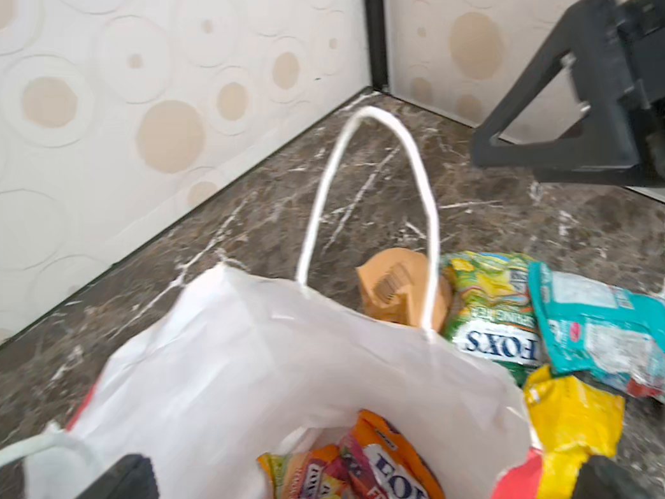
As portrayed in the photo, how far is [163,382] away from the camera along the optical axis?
0.280 m

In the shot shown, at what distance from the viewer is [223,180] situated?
74.2cm

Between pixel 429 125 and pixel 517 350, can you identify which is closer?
pixel 517 350

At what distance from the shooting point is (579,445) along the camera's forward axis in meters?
0.333

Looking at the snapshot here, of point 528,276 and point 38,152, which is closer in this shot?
point 528,276

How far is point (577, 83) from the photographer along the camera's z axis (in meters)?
0.175

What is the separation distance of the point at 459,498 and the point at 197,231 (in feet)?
1.627

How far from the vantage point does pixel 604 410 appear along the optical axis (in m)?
0.362

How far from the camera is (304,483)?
37.8cm

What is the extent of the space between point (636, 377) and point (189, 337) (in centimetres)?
37.6

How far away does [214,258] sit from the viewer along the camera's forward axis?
2.036ft

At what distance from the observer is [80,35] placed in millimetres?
526

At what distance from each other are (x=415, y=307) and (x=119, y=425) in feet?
0.859

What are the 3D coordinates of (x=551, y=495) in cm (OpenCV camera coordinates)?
(17.9, 18.7, 34.0)

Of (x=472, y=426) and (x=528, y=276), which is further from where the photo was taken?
(x=528, y=276)

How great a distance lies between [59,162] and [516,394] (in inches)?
23.71

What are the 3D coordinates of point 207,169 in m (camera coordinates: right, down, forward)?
(-0.204, -0.124, 0.724)
